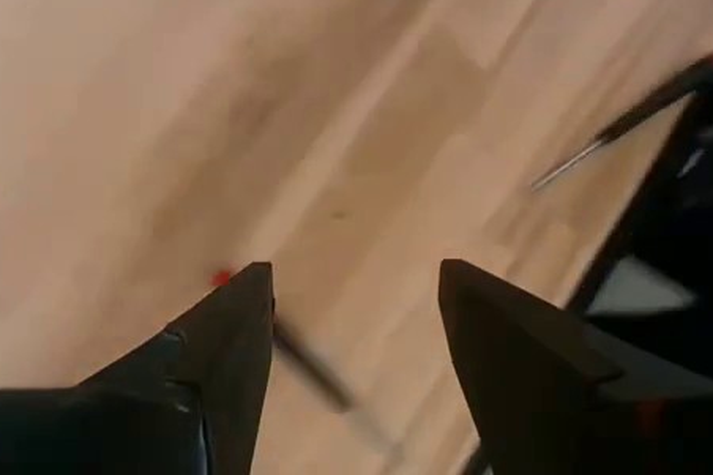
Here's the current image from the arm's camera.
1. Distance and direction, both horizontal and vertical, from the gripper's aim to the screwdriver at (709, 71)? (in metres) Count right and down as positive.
(+0.256, -0.018)
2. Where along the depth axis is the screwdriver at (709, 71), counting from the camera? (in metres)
0.337
